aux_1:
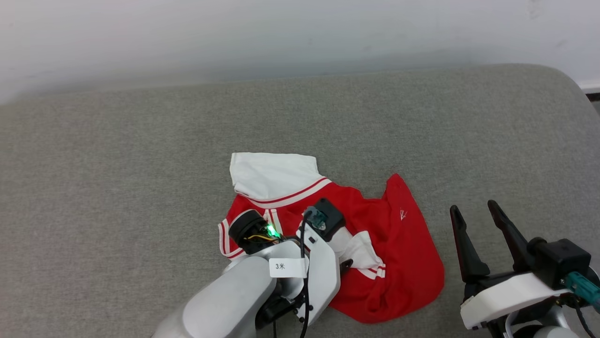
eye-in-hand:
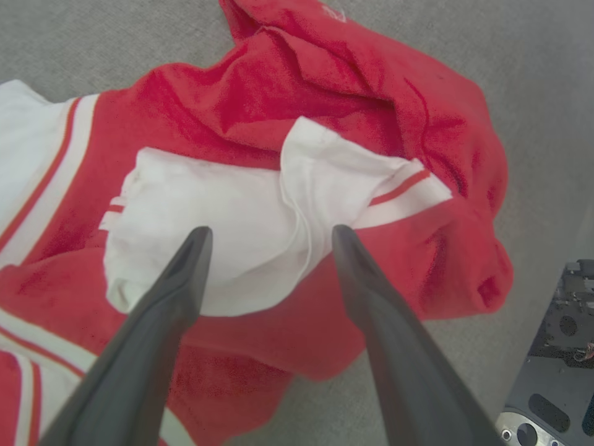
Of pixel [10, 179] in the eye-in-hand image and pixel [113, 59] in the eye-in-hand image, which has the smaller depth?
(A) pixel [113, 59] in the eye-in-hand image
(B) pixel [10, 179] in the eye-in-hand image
B
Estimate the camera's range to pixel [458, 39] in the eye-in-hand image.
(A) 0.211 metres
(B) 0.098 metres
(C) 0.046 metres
A
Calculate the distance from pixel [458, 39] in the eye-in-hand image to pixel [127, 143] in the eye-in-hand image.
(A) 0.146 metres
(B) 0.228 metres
B
